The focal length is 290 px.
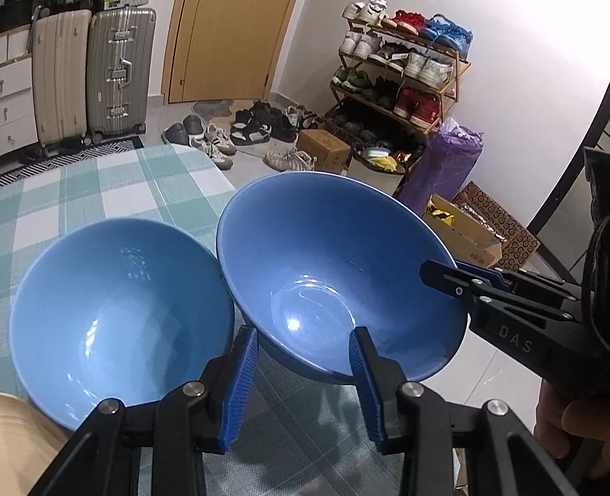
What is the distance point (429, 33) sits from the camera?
1260 mm

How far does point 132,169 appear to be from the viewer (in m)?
0.490

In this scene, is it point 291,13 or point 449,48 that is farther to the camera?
point 291,13

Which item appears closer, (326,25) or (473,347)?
(473,347)

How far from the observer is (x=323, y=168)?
182.6 centimetres

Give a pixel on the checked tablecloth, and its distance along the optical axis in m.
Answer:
(88, 193), 0.407 m

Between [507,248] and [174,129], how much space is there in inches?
93.64

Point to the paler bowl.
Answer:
(121,311)

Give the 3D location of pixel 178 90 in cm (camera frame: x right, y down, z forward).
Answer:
(-114.4, -144.9, 217.8)

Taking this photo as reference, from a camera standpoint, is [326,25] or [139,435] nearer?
[139,435]

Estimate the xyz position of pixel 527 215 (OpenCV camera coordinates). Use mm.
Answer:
(1543, -239, 1565)

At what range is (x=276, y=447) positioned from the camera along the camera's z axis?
23.1cm

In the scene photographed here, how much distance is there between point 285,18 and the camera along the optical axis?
2.180m

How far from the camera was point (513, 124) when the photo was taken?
1422mm

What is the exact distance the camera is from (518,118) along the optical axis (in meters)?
1.380

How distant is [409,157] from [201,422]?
1.732 m

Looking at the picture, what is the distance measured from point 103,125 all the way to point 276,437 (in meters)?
2.045

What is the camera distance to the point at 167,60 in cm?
189.9

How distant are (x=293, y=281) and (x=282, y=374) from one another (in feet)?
0.407
